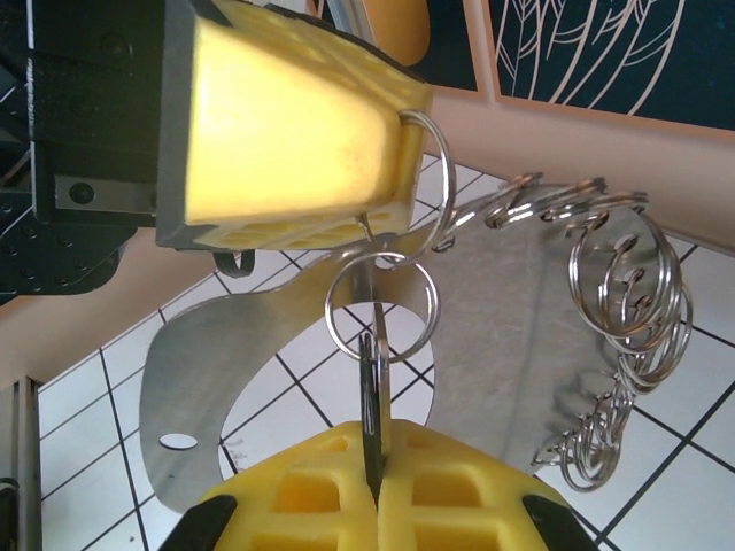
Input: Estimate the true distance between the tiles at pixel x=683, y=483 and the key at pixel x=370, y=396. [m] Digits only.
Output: 0.358
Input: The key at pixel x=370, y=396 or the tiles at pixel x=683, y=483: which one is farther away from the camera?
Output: tiles
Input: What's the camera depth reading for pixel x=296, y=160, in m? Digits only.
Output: 0.073
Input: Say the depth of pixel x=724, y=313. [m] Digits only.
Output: 0.401
